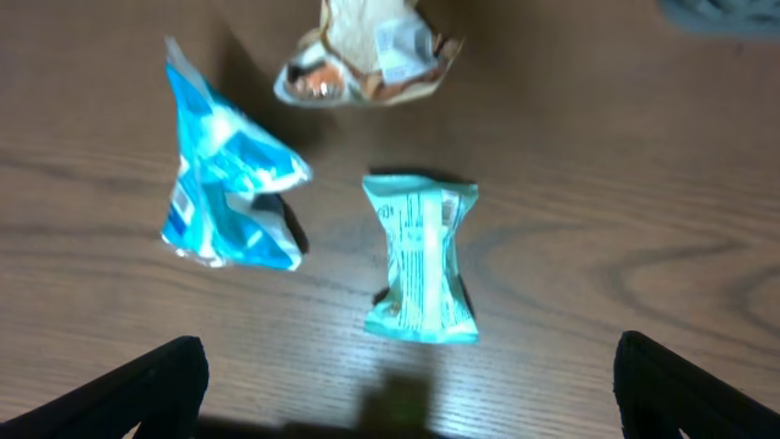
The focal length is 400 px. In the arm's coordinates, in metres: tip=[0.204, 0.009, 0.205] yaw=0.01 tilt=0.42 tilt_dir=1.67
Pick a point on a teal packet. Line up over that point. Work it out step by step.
Teal packet: at (421, 257)
Spot straight below the gripper: (401, 259)
Gap right in the picture ~ 0.013 m
Gap up in the picture ~ 0.001 m
Picture right, in the arm's axes = (cos(yaw), sin(yaw)) = (cos(0.01), sin(0.01)) = (1.000, 0.010)
Picture up, in the arm's axes = (-sin(yaw), cos(yaw)) = (-0.010, 1.000)
Move = gap right * picture right + gap up * picture up = 0.013 * (1.000, 0.010) + 0.001 * (-0.010, 1.000) = (0.013, 0.001) m
New position = tip + move = (0.204, 0.009) + (0.013, 0.001) = (0.217, 0.010) m
Length of the move = sqrt(0.013**2 + 0.001**2) = 0.013 m
Already lined up (within 0.02 m)? 0.013 < 0.02, so yes
